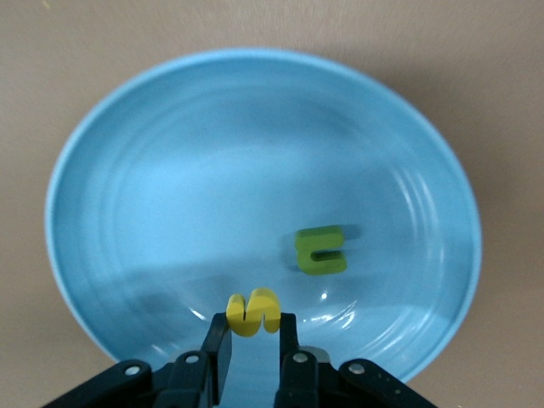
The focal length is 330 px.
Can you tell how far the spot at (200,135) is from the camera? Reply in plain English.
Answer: Its depth is about 14.6 cm.
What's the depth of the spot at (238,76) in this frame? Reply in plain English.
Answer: The camera is 12.8 cm from the spot at (238,76).
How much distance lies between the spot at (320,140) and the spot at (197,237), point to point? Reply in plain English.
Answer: Around 7.8 cm, point to point.
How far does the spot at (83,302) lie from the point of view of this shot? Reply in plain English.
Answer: 16.8 cm, roughly.
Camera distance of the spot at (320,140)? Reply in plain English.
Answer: Depth: 14.4 cm.
